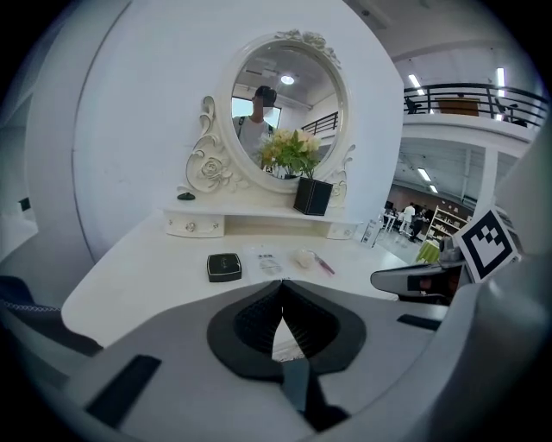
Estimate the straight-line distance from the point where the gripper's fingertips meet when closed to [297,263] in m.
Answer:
0.23

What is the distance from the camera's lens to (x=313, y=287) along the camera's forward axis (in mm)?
91

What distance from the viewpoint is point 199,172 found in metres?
0.37

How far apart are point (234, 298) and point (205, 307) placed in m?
0.02

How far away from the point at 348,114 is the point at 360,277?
626 millimetres

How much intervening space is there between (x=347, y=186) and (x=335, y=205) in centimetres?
11.1

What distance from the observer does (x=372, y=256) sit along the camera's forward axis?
418 millimetres

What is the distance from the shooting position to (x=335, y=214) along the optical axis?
54.2 centimetres

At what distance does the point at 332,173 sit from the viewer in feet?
1.69

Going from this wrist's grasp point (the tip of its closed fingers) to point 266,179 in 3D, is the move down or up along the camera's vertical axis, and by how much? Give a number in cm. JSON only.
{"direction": "up", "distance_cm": 19.0}

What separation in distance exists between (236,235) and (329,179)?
1.421 ft

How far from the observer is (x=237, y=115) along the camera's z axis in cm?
35.2

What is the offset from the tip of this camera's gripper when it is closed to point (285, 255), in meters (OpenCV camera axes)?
(0.013, 0.044, 0.236)

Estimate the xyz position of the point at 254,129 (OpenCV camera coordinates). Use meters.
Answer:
(-0.080, -0.308, 0.394)

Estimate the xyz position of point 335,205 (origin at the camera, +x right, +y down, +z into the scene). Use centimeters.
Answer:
(27.4, -6.7, 58.6)

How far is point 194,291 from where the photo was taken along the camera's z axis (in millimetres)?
186

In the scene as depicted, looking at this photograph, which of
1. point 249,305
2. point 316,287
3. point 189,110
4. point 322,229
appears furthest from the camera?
point 322,229

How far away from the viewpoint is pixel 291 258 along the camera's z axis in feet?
1.10

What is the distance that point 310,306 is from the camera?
71 mm

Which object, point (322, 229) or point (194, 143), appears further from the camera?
point (322, 229)

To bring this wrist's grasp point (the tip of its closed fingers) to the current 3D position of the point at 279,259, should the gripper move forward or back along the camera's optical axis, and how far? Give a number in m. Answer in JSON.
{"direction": "forward", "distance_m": 0.214}

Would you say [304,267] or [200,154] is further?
[200,154]

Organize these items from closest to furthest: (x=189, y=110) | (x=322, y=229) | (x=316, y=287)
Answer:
(x=316, y=287)
(x=189, y=110)
(x=322, y=229)

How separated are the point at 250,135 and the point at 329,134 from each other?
13.50 inches

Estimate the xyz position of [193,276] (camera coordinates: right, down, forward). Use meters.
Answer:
(-0.161, 0.111, 0.214)

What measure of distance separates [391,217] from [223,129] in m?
6.38

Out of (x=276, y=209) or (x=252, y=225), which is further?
(x=252, y=225)
